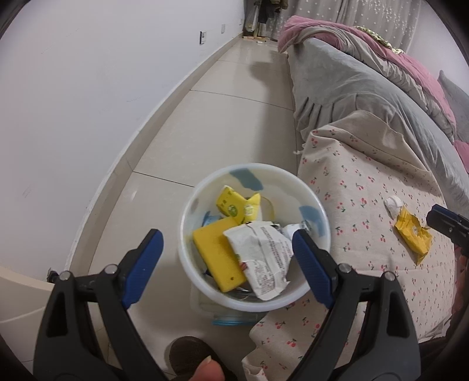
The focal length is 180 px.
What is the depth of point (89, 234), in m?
0.39
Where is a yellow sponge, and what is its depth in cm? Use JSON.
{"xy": [214, 246], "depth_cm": 19.8}
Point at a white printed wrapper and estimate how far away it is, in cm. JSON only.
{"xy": [264, 251], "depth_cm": 19.5}
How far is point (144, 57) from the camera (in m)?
0.43
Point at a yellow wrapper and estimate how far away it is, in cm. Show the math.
Position in the image: (232, 204)
Endpoints: (216, 201), (258, 211)
Size in pixels = √((258 − 216)² + (211 − 201)²) = 43 px
True size ≈ 6.1 cm
Depth = focal length × true size / size in pixels = 180 × 6.1 / 43 = 25.5 cm
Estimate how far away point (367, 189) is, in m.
0.23
